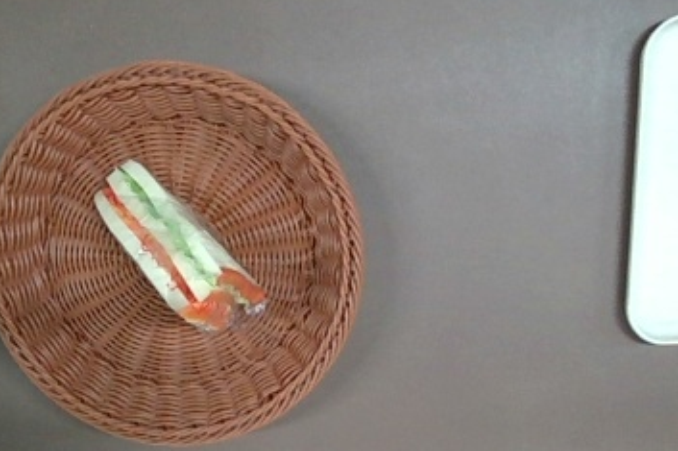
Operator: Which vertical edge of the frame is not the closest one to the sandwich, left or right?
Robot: right
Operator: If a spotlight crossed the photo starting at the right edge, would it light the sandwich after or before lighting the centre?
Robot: after
